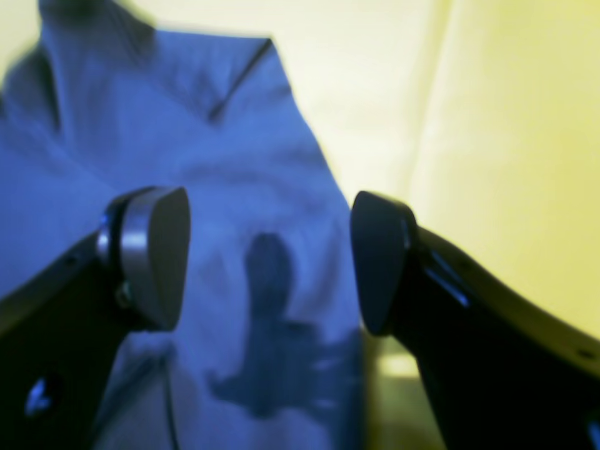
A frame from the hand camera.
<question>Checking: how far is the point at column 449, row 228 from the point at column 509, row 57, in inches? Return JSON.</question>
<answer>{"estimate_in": 5}</answer>
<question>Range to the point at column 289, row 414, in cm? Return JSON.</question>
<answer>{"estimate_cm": 19}</answer>
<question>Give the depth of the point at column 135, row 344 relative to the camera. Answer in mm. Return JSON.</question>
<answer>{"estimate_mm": 191}</answer>
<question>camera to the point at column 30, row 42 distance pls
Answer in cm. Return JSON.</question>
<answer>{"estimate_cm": 22}</answer>
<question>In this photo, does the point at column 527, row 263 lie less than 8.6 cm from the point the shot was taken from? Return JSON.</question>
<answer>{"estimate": false}</answer>
